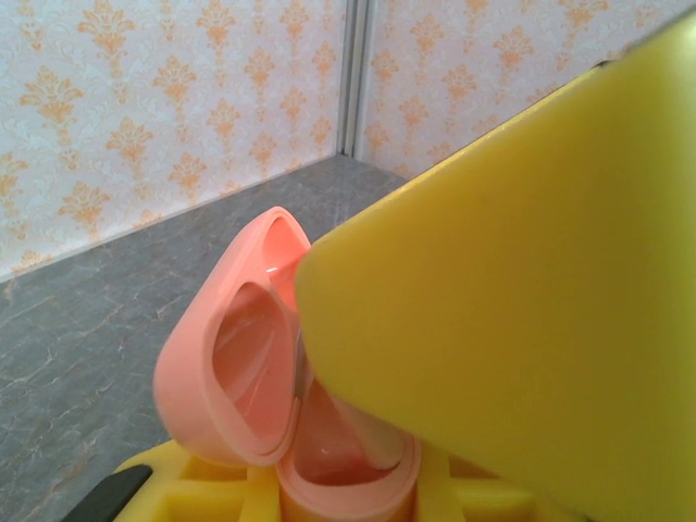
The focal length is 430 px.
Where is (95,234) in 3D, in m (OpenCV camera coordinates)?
(-0.311, -0.035, 0.534)

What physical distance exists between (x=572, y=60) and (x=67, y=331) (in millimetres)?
676

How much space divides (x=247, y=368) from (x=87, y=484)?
29.8cm

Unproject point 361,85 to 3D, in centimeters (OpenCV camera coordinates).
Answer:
(3.4, -31.9, 77.1)

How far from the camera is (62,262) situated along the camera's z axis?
0.471 m

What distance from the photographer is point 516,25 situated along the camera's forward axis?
0.593 m

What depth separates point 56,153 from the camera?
0.463 meters

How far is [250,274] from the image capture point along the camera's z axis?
0.070 m

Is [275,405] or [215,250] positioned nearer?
[275,405]

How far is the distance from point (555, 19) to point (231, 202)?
50.5 centimetres

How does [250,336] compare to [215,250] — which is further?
[215,250]

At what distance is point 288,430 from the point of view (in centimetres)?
6.2

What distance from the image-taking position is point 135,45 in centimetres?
48.2

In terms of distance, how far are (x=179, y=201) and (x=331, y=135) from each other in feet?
1.101

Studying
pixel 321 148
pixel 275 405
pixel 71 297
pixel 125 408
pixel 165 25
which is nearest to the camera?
pixel 275 405

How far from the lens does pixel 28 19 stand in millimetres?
401

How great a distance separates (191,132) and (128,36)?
13.7 cm

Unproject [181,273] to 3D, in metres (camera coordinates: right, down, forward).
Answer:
(-0.179, 0.013, 0.472)

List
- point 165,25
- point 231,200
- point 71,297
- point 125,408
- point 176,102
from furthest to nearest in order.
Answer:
point 231,200 > point 176,102 > point 165,25 > point 71,297 > point 125,408

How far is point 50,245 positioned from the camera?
496 mm

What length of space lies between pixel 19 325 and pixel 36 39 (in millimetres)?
275

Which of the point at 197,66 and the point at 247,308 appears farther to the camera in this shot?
the point at 197,66

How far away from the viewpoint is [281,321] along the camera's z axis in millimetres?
74
